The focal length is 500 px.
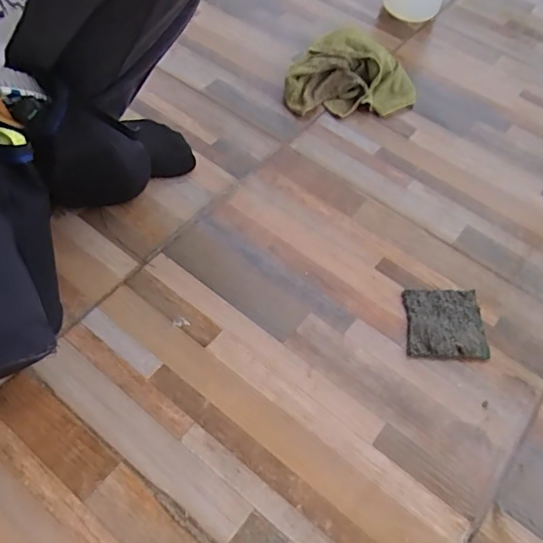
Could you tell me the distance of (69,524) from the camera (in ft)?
1.315

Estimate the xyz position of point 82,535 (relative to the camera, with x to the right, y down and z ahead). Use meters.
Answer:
(-0.150, 0.210, 0.398)

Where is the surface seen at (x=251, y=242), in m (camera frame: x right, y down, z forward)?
(-0.023, -0.032, 0.564)

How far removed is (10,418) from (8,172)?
0.216 meters

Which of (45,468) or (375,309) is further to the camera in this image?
(375,309)

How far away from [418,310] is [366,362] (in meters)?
0.084

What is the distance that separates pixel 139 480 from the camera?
0.422 meters

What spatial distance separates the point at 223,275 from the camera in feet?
1.768

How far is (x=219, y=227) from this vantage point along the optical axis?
571mm

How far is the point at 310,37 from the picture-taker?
0.810 meters

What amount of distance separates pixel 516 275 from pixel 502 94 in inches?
13.30

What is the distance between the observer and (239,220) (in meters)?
0.580

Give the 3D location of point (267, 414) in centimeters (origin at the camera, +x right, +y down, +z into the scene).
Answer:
(-0.3, 13.2, 46.1)

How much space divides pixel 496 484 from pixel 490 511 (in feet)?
0.080

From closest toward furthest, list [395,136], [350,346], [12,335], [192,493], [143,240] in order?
1. [12,335]
2. [192,493]
3. [350,346]
4. [143,240]
5. [395,136]

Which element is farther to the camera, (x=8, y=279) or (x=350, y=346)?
(x=350, y=346)

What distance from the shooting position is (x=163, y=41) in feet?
1.557

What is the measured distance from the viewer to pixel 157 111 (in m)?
0.670

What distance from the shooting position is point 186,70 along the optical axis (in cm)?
72.1

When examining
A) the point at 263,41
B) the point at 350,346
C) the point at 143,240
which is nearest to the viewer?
the point at 350,346

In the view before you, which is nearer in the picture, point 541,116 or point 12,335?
point 12,335

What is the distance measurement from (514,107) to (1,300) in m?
0.724

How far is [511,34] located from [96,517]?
913 millimetres
